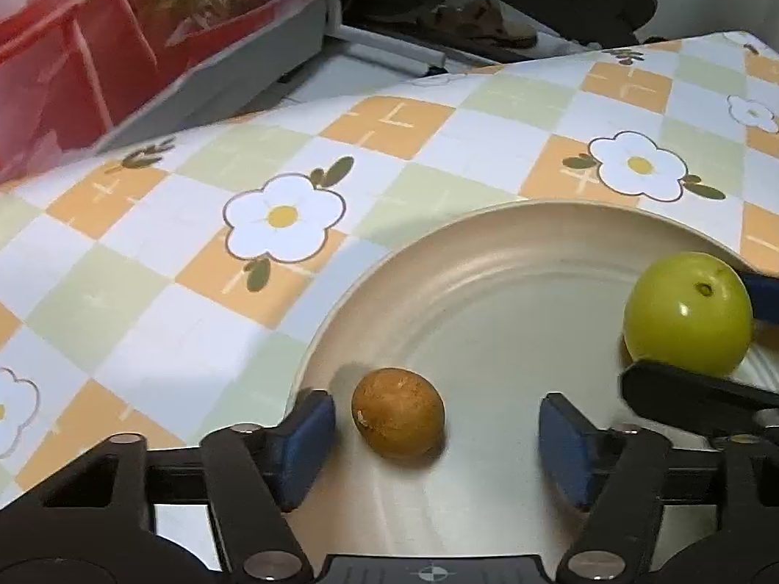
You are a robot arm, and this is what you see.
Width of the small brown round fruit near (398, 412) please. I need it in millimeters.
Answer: 28 mm
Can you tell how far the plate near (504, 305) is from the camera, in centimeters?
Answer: 20.7 cm
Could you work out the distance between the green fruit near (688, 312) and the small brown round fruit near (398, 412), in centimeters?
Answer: 9.6 cm
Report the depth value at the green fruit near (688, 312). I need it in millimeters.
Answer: 163 mm
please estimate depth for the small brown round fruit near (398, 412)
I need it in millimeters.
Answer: 158 mm
